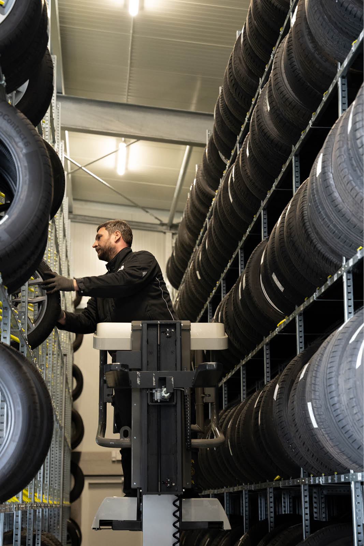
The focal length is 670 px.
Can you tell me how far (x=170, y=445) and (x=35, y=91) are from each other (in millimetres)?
2255

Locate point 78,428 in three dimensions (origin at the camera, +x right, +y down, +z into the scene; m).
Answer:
(-2.46, 3.72, 15.94)

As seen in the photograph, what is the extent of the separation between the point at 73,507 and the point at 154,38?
35.4ft

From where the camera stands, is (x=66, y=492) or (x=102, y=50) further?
(x=66, y=492)

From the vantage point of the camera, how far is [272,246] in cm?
490

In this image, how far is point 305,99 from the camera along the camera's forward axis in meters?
4.68

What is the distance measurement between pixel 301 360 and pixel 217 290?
4.19 m

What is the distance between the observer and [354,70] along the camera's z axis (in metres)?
4.05

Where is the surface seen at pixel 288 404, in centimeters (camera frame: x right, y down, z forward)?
(73, 90, 460)

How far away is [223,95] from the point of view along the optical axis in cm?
708

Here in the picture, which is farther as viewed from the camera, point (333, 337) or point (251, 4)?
point (251, 4)

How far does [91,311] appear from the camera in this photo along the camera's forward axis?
5.24 meters

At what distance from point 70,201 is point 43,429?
13.9 meters

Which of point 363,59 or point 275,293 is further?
point 275,293

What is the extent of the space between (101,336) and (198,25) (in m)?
7.22

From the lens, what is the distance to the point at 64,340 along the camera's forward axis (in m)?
11.7

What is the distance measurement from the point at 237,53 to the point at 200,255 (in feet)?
9.05

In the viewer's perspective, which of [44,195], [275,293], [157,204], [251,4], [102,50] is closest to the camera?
[44,195]

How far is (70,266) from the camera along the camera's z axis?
484 inches

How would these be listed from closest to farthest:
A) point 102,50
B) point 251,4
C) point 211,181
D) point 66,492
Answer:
point 251,4
point 211,181
point 102,50
point 66,492

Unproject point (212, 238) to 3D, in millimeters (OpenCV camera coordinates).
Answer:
(352, -397, 7730)

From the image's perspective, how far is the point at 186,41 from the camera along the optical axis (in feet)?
33.8

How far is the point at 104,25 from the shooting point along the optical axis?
10211 millimetres
